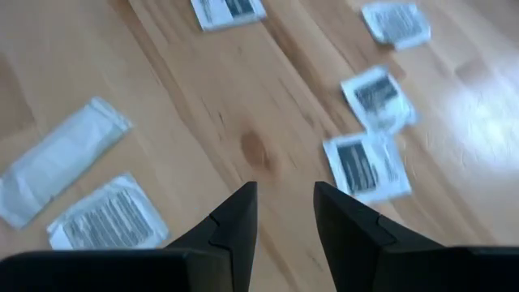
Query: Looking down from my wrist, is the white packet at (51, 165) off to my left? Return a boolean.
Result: True
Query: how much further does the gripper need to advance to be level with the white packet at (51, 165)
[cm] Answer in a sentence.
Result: Ignoring sideways offset, the white packet at (51, 165) is ahead of the fingertips along the gripper's pointing direction by 5.3 centimeters.
